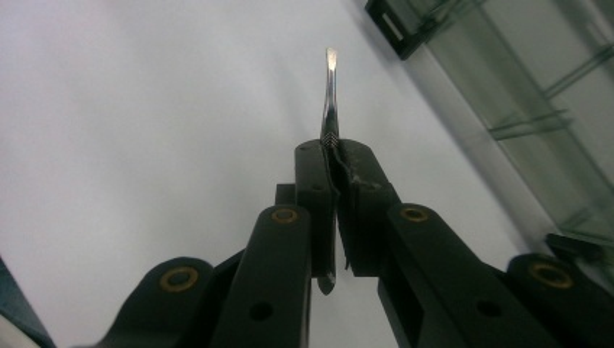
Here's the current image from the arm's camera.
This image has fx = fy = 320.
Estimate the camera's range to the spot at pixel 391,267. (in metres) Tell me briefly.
Roughly 0.075 m.
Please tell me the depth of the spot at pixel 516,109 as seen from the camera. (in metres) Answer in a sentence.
I'd say 0.116 m.
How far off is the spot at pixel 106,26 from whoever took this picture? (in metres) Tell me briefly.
Depth: 0.140 m.
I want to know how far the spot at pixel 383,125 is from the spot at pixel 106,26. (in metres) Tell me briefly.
About 0.130 m.
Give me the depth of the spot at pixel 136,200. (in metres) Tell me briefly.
0.140 m from the camera.
